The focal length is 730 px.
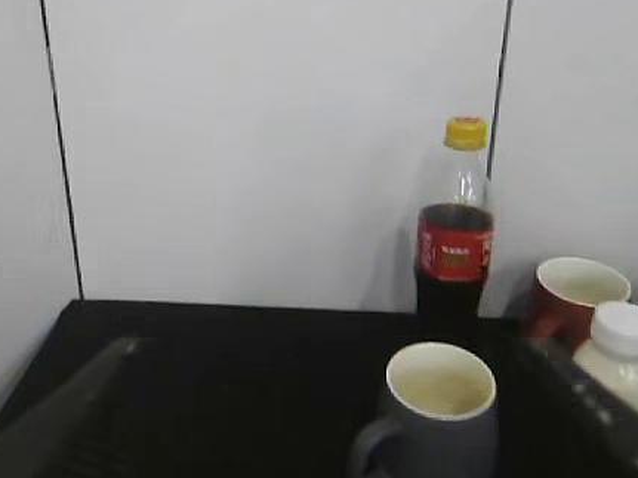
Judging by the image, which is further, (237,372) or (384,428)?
(237,372)

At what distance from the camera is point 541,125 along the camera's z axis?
65.0cm

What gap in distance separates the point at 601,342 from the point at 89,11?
48.6 centimetres

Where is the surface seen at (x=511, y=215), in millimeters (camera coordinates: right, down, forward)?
(182, -23, 690)

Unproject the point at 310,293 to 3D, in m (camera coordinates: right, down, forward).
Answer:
(-0.009, 0.055, 0.736)

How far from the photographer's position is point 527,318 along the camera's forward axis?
2.163ft

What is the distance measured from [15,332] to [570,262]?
1.666 feet

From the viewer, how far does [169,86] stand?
64.7cm

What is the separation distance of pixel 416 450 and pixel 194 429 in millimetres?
184

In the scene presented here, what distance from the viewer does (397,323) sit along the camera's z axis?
0.723 meters

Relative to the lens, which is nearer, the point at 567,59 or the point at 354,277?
the point at 567,59

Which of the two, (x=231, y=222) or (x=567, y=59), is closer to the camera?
(x=567, y=59)

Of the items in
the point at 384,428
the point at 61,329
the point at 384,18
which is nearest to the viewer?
the point at 384,428

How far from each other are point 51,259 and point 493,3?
466 millimetres

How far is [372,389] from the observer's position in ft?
2.078

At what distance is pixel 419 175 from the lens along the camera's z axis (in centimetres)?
67.4

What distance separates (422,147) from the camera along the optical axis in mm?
661

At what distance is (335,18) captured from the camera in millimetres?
612

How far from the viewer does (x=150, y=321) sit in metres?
0.716

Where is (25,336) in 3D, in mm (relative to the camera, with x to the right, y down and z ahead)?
(-270, 90, 680)

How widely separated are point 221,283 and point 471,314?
0.257 metres

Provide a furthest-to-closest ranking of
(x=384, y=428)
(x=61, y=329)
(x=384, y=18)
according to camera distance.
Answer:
(x=61, y=329), (x=384, y=18), (x=384, y=428)

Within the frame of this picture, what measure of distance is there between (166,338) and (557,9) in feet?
1.492
